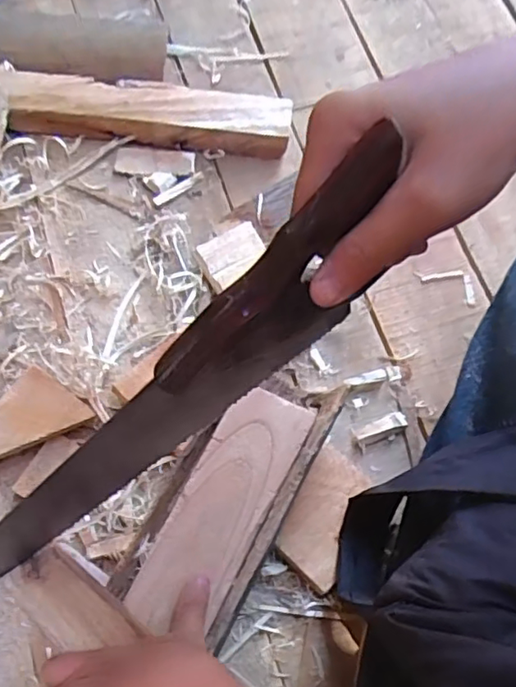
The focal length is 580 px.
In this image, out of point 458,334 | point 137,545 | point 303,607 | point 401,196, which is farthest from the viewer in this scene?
point 458,334

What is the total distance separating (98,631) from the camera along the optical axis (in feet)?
1.081

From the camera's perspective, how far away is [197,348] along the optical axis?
265mm

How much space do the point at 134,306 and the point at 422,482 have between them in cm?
30.0

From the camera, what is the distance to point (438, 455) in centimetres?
40.1

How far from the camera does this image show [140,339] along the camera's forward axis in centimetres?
52.6

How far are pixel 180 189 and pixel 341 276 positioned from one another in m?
0.393

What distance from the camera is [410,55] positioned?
73.8 cm

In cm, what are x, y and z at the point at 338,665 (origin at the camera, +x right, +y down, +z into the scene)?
(6.1, 24.5, 40.5)

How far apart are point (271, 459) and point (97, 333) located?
0.720ft

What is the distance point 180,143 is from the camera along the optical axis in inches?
24.85

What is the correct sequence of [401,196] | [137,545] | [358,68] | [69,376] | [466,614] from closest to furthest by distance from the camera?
[401,196]
[466,614]
[137,545]
[69,376]
[358,68]

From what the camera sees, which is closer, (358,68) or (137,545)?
(137,545)

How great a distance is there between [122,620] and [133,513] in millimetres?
110

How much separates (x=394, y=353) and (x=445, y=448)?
15.6 cm

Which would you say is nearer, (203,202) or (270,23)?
(203,202)

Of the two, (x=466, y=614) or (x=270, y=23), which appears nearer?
(x=466, y=614)

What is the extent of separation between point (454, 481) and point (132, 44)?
1.865 ft

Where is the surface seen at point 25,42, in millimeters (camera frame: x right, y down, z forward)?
(-241, -293, 653)

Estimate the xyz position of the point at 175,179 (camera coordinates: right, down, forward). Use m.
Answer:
(-0.084, -0.149, 0.613)

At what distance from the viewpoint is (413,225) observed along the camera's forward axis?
248 millimetres

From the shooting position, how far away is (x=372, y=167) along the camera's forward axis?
248 millimetres

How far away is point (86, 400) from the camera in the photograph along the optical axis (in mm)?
472
